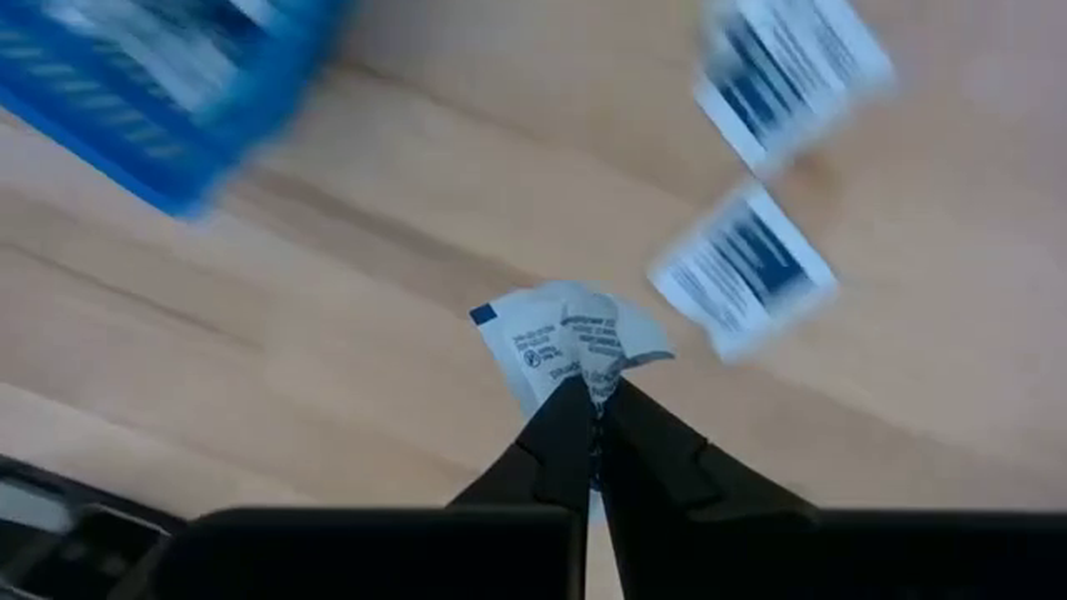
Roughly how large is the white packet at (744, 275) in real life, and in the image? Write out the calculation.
Physical size: about 4.6 cm
Edge pixels: (693, 319), (798, 231)
Size in pixels = sqrt((798 - 693)^2 + (319 - 231)^2) = 137 px
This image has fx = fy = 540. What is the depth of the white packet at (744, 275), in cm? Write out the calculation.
Distance = focal length * physical size / size in pixels = 540 * 4.6 / 137 = 18.1 cm
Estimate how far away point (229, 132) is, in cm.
13.5
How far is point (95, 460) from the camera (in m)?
0.259
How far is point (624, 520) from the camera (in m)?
0.080
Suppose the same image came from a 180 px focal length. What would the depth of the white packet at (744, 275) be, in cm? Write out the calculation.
Distance = focal length * physical size / size in pixels = 180 * 4.6 / 137 = 6.0 cm
